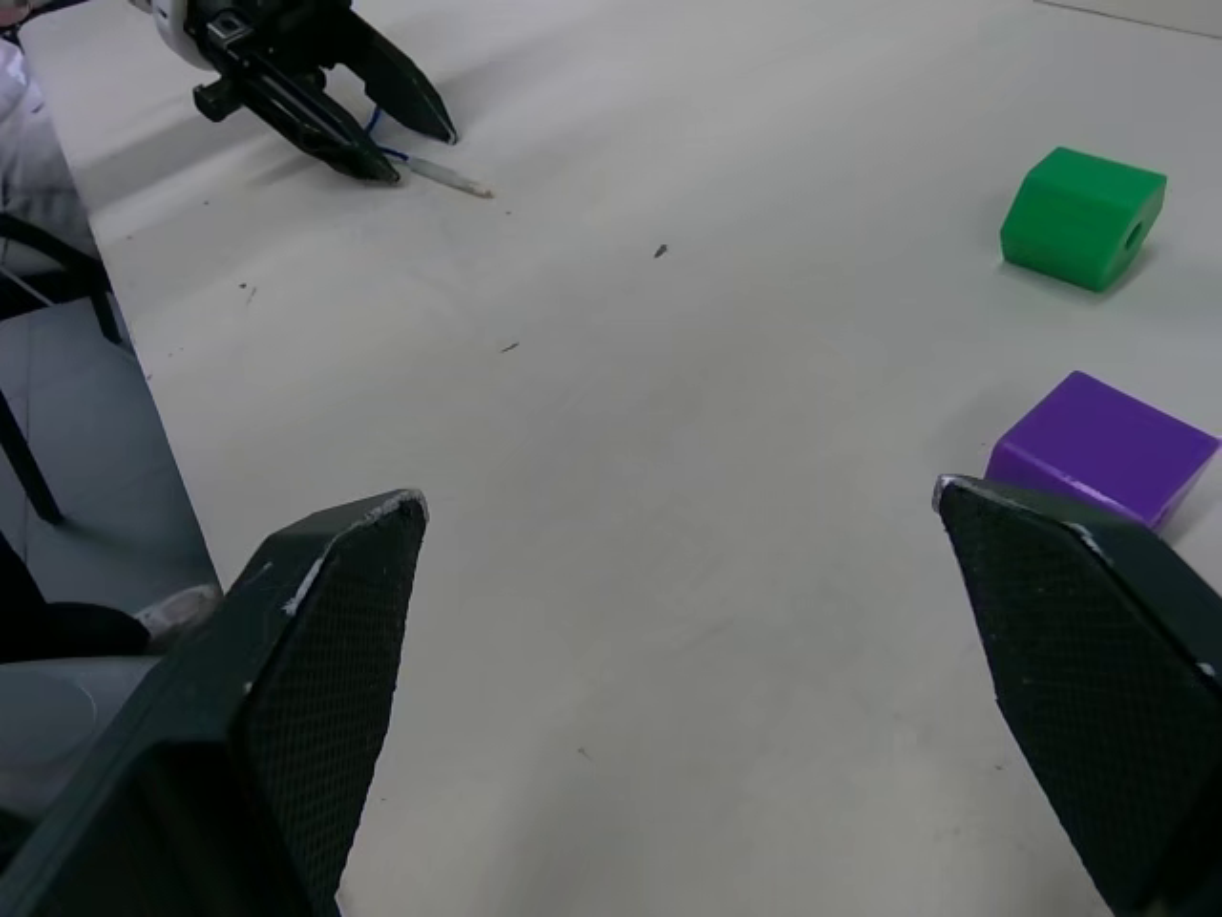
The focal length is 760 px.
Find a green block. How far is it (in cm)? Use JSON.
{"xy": [1081, 216], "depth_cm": 19.0}
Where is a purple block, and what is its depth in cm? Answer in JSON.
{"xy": [1104, 446], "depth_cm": 13.9}
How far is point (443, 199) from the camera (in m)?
0.301
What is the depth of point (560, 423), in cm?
20.5
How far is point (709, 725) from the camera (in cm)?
14.4
